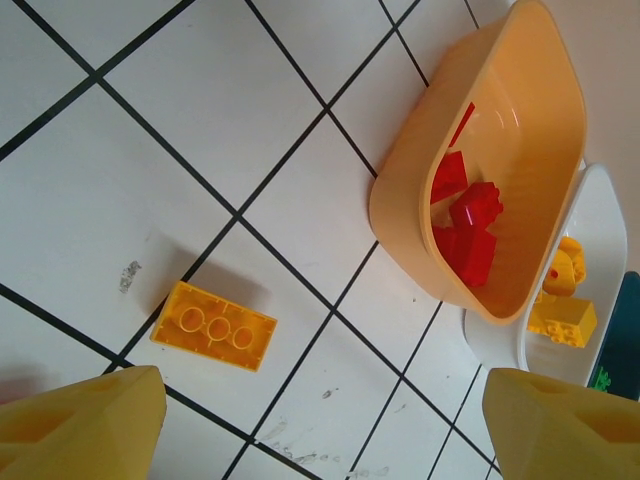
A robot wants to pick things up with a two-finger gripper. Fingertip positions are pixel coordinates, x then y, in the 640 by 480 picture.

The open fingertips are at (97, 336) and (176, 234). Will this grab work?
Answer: No

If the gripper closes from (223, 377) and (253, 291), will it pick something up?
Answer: Yes

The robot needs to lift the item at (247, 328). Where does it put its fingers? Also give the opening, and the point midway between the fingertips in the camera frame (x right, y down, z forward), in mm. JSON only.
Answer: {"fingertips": [[187, 368], [227, 278]], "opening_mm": 54, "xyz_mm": [-62, 45, 223]}

